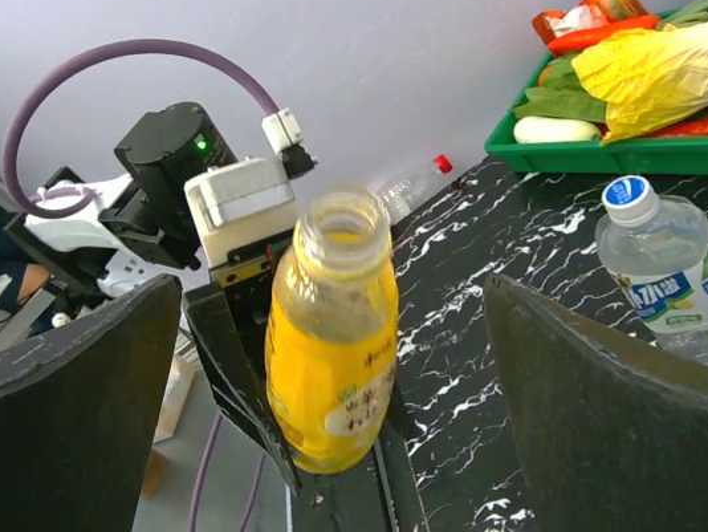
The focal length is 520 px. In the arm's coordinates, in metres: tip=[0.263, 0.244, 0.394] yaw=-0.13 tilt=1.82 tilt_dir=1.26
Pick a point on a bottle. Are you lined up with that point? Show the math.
Bottle: at (658, 250)
Spot straight below the gripper: below the image
Gap right in the image ≈ 0.105 m
Gap up in the image ≈ 0.159 m
Image right, in the arm's axes = (cos(yaw), sin(yaw)) = (cos(-0.13), sin(-0.13)) = (0.992, -0.130)
Image up, in the arm's axes = (-sin(yaw), cos(yaw)) = (0.130, 0.992)
Move = gap right · image right + gap up · image up = 0.105 · (0.992, -0.130) + 0.159 · (0.130, 0.992) = (0.125, 0.144) m
New position = tip + move = (0.263, 0.244) + (0.125, 0.144) = (0.388, 0.388) m
Distance to move = √(0.125² + 0.144²) = 0.191 m
Lined up (within 0.02 m)? 0.191 ≥ 0.02, so no
